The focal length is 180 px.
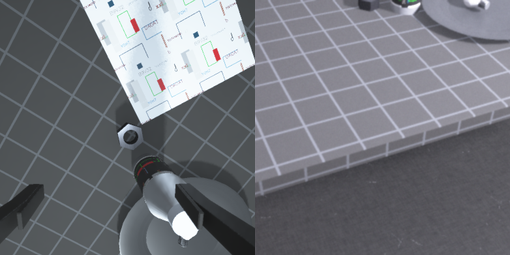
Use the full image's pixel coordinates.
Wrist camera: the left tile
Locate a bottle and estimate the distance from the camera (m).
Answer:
(162,192), 0.212 m

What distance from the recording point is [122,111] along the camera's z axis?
304 millimetres

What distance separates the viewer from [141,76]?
0.983 ft

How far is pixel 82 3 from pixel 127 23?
0.238ft

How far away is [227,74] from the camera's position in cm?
32.3

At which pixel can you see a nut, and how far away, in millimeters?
[134, 141], 304 millimeters

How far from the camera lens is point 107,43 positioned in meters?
0.283

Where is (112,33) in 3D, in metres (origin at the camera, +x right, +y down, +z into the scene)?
(-0.025, -0.145, 0.282)

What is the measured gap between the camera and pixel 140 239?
0.341 metres

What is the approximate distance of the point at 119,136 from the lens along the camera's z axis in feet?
0.948

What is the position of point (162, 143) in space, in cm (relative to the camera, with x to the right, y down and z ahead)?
(5.8, 2.8, 32.4)

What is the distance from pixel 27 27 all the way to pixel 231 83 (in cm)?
33.8

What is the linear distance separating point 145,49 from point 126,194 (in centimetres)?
25.2

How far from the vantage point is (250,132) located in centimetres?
34.8

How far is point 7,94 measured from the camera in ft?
0.882
